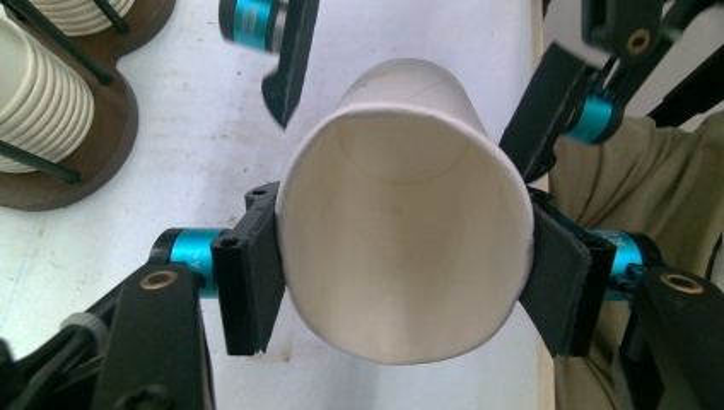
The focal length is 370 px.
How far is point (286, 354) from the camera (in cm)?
20.5
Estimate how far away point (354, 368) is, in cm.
20.4
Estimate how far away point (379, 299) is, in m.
0.101
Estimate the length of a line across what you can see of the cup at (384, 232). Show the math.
Actual size: about 5.8 cm
Edge pixels: (291, 295), (504, 154)
Size in the image = sqrt((504 - 291)^2 + (295 - 154)^2) = 255 px
